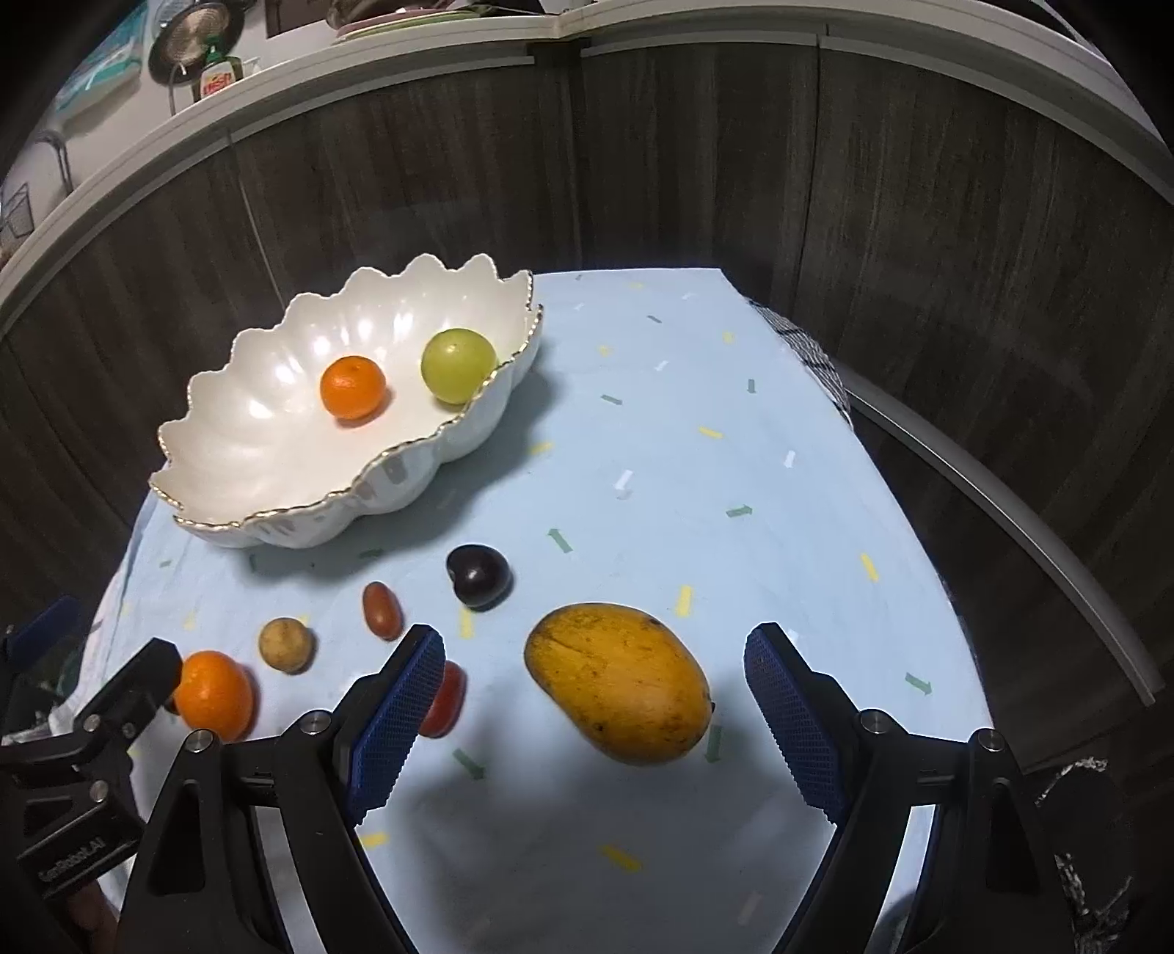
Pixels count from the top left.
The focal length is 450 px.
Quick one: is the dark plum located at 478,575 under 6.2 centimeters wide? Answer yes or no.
Yes.
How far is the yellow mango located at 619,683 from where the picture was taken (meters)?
0.139 meters.
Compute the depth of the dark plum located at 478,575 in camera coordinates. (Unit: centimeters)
18.5 centimeters.
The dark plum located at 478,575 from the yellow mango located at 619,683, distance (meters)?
0.079 meters.
